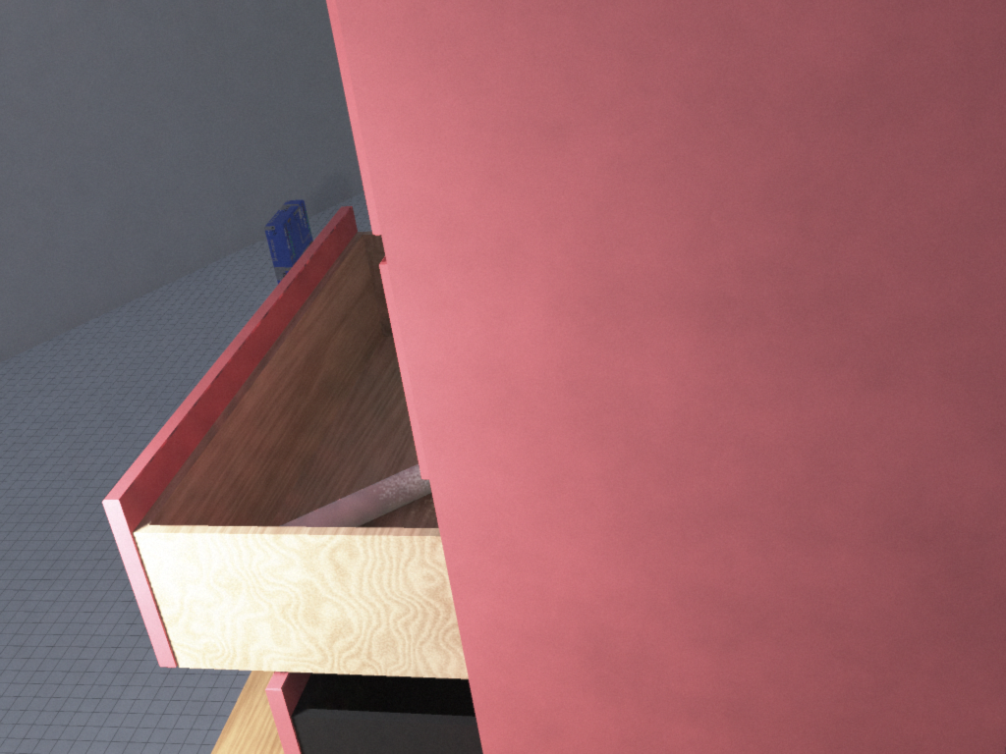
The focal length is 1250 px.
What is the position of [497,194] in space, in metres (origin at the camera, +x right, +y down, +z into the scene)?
(-0.003, -0.088, 0.605)

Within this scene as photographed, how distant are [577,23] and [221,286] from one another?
12.503 ft

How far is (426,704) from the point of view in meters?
1.000

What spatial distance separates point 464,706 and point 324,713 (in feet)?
0.570

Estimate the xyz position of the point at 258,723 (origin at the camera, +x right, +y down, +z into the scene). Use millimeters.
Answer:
(-202, 286, 1030)

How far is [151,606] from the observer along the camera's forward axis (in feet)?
2.692

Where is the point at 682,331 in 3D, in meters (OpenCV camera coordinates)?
(0.089, -0.023, 0.622)

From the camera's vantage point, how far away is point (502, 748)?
0.795m

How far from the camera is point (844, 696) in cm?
71.8

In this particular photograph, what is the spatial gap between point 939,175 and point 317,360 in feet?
2.084

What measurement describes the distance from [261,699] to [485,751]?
1.055 feet

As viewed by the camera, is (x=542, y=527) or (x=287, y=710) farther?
(x=287, y=710)

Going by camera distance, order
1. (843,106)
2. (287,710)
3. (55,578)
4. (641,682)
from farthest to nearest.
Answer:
(55,578)
(287,710)
(641,682)
(843,106)

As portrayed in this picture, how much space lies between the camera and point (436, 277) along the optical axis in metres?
0.634

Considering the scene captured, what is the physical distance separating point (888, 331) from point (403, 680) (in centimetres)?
57.4

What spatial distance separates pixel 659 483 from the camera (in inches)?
26.37

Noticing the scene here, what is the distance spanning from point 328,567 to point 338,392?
0.367m

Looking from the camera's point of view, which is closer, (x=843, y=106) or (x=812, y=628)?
(x=843, y=106)

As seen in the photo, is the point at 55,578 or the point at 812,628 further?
the point at 55,578

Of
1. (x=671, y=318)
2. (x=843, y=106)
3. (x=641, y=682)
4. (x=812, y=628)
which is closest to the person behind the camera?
(x=843, y=106)

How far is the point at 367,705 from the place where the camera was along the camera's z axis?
0.973 m

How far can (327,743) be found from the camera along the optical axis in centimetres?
85.6

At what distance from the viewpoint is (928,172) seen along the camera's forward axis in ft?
1.830
